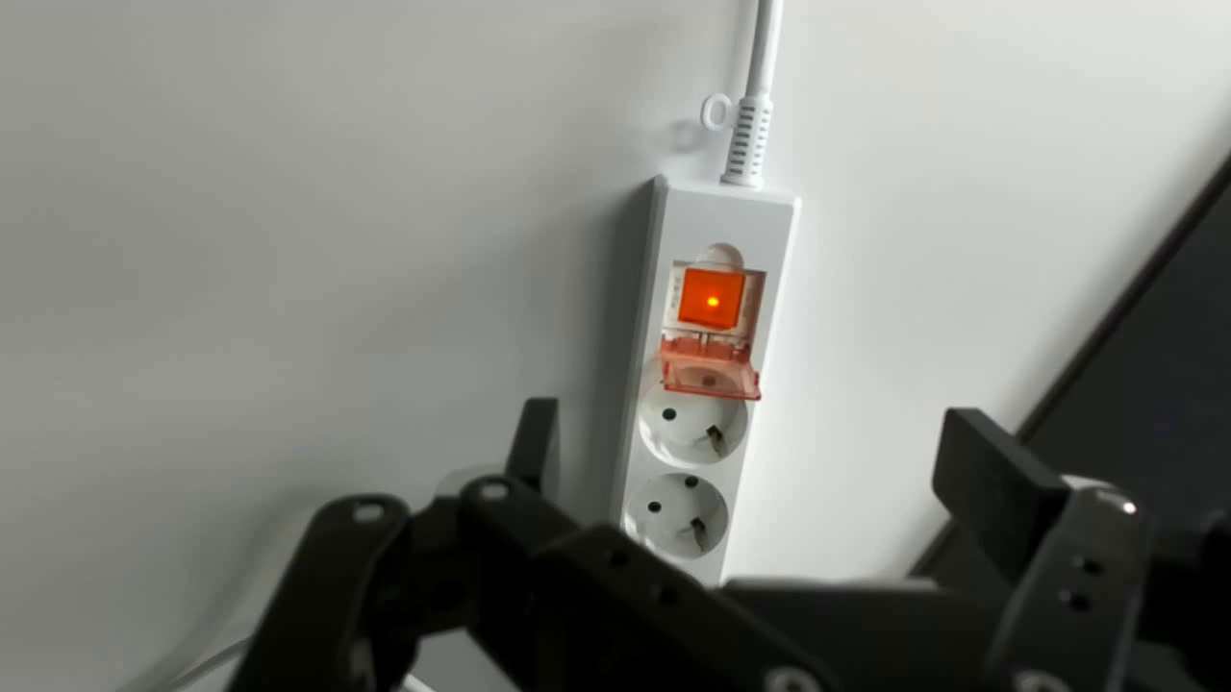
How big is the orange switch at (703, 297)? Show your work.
Real size ≈ 2.1 cm
Endpoints: (682, 294), (740, 302)
Apparent size = √((740 − 682)² + (302 − 294)²) = 59 px
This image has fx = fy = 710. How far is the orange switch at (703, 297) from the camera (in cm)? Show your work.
Depth = focal length × real size ÷ apparent size = 710 × 2.1 ÷ 59 = 25.3 cm
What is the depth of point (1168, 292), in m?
0.28
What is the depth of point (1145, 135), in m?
0.27
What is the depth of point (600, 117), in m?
0.26
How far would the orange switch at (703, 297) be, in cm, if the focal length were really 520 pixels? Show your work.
Depth = focal length × real size ÷ apparent size = 520 × 2.1 ÷ 59 = 18.5 cm
